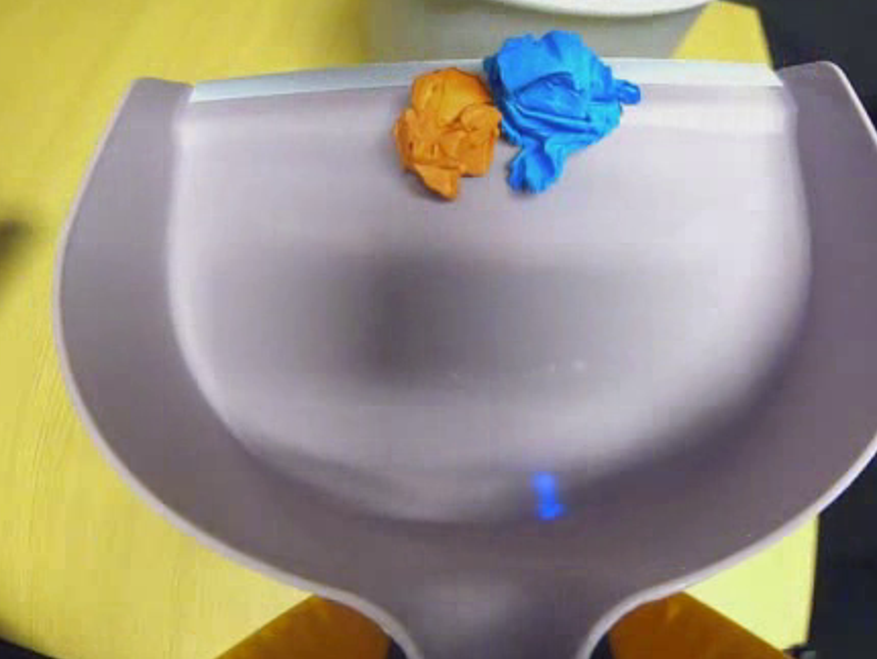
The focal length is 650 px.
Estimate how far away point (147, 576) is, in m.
0.279
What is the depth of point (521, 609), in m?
0.110
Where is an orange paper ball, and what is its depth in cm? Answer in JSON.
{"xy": [445, 131], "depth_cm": 17.6}
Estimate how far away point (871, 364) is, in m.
0.139
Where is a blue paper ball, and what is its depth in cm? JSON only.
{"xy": [557, 105], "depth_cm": 17.3}
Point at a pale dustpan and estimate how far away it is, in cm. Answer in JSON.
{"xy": [492, 341], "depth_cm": 17.5}
